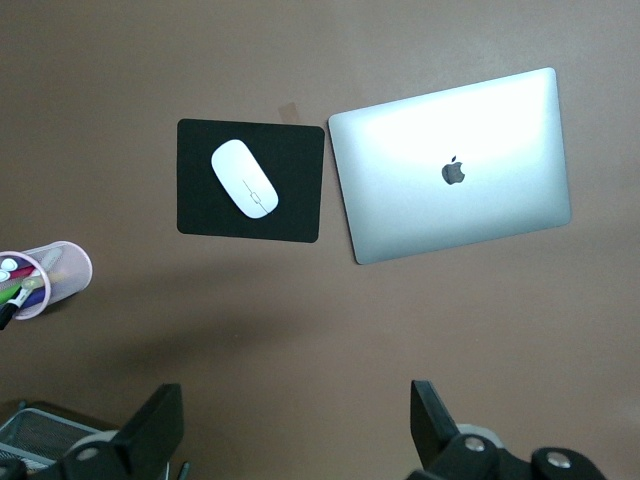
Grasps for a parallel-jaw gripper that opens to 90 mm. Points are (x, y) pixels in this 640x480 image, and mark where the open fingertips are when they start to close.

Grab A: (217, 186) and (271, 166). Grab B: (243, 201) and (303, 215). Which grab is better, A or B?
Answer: A

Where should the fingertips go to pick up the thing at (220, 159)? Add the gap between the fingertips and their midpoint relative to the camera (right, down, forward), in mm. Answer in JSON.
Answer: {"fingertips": [[224, 194], [268, 164]], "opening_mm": 76, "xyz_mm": [-108, -91, 543]}

